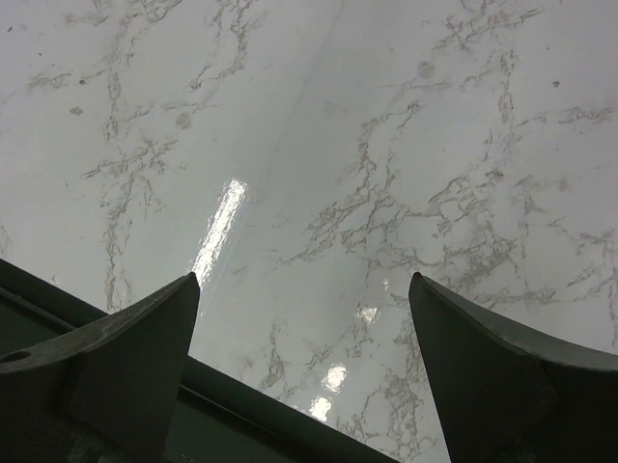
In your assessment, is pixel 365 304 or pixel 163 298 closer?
pixel 163 298

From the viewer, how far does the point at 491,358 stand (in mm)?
84

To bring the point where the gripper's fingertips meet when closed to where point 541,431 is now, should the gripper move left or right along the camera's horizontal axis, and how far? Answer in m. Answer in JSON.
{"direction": "right", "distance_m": 0.044}

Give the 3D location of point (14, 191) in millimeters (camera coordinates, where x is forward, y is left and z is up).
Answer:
(314, 246, 34)

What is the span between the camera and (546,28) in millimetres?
282

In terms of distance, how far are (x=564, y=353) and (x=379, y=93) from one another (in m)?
0.254

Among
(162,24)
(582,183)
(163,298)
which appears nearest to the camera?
(163,298)

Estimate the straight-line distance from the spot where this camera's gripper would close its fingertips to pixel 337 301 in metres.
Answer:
0.147

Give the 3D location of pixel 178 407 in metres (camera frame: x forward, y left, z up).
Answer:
(0.297, 0.102, -0.139)

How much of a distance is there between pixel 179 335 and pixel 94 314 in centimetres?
22.5

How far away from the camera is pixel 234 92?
0.984 feet

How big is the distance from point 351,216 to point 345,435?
0.554 ft

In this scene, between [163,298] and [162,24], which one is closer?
[163,298]

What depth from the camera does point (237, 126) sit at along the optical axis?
299 millimetres

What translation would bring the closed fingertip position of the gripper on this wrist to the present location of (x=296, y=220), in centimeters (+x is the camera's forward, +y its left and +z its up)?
(14.5, 0.6, 3.0)

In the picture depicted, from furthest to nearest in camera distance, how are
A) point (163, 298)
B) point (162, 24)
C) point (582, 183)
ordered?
point (162, 24) > point (582, 183) > point (163, 298)

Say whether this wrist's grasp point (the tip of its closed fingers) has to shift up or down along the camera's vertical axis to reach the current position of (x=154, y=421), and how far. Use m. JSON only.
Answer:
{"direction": "down", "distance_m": 0.033}

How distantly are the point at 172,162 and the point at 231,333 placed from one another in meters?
0.144

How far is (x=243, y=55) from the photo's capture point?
300 millimetres

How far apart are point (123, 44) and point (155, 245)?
168 millimetres

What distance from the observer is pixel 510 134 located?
28.2 centimetres

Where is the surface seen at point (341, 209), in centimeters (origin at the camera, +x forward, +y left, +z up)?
(29.1, -2.6, 1.7)

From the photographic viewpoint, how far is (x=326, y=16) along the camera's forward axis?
0.295 metres

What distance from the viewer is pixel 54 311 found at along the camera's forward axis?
31.2 centimetres

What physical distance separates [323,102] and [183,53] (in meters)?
0.122

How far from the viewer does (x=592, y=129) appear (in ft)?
0.911
